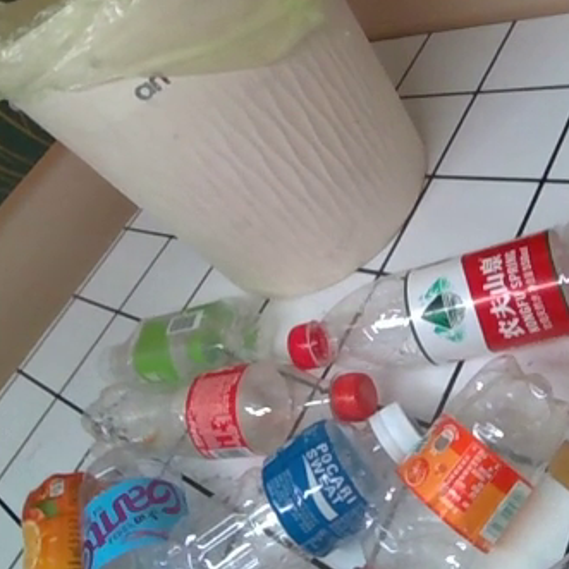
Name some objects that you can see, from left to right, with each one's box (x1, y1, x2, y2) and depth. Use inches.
- plastic bottle: [83, 363, 378, 459], 17.3 in
- plastic bottle: [100, 299, 330, 383], 20.5 in

